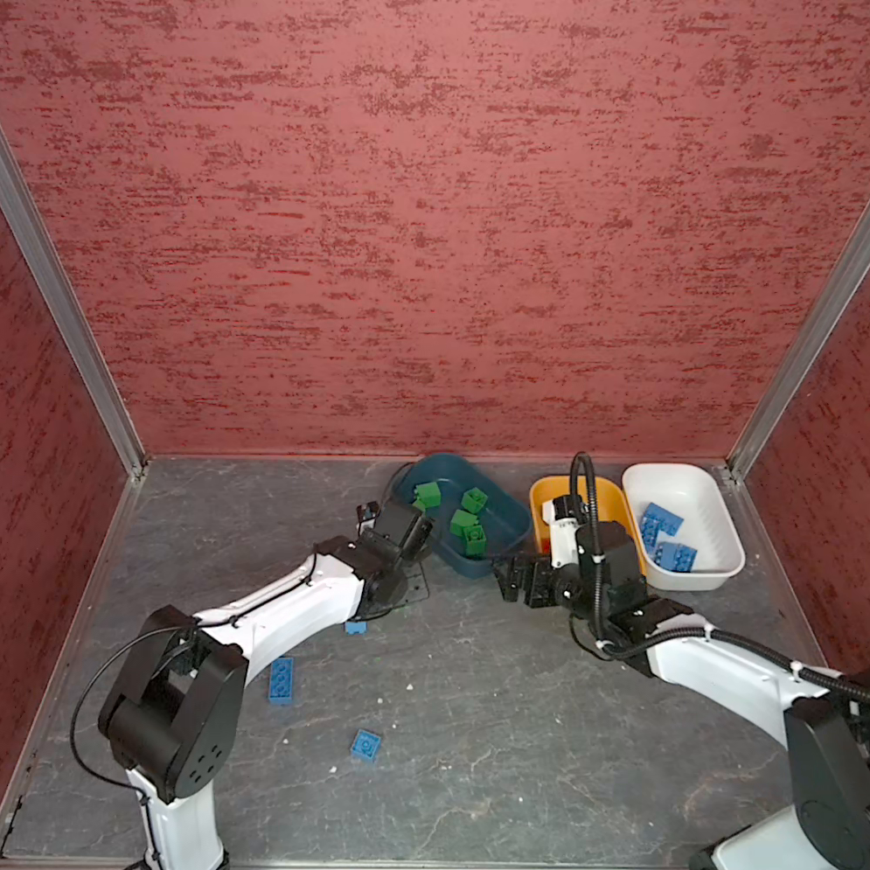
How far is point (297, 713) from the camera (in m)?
0.917
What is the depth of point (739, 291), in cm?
99.0
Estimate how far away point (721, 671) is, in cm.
56.6
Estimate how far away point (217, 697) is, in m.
0.476
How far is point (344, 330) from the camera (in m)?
1.041
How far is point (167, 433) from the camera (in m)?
1.236
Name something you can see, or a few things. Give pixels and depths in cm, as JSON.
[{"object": "blue long brick", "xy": [365, 744], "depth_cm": 87.5}, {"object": "green brick", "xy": [463, 523], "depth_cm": 110.6}]
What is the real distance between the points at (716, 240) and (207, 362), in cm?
82.9
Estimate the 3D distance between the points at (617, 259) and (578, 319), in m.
0.108
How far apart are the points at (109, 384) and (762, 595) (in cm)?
118.7
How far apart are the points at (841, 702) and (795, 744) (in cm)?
5.7
